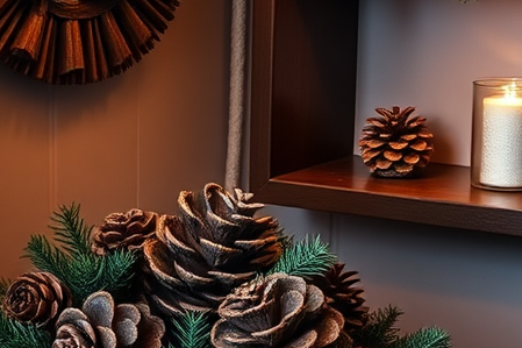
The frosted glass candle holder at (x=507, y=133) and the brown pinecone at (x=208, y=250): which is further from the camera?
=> frosted glass candle holder
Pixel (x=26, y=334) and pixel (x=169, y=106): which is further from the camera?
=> pixel (x=169, y=106)
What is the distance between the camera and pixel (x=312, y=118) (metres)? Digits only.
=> 2.41
